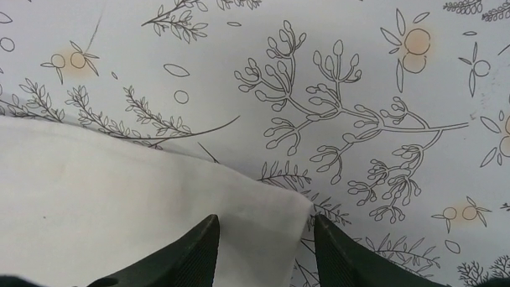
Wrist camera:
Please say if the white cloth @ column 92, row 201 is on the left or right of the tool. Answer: I'm going with left.
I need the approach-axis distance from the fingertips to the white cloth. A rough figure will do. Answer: 11 millimetres or so.
